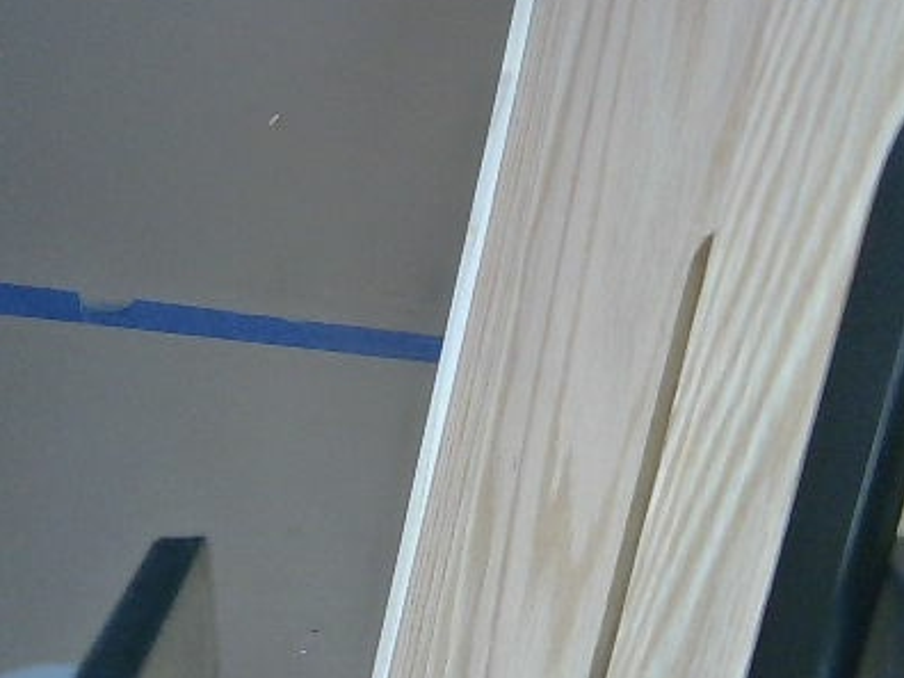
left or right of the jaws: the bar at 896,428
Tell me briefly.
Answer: Right, no doubt.
